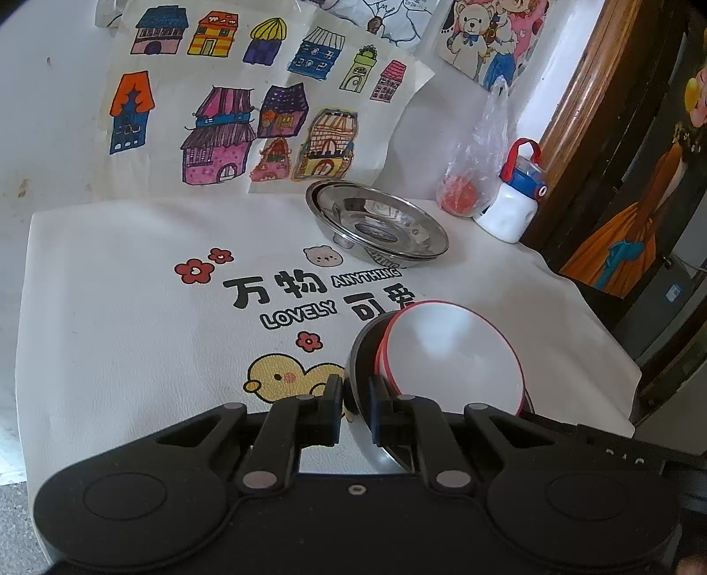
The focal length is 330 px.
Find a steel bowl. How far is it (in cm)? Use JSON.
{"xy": [371, 224], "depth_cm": 39.9}
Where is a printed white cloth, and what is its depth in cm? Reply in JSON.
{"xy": [160, 312], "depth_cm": 20.1}
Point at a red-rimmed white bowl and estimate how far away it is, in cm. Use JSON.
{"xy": [440, 352], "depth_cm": 19.5}
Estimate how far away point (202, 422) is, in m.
0.081
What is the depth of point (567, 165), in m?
0.539
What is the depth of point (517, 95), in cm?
51.5
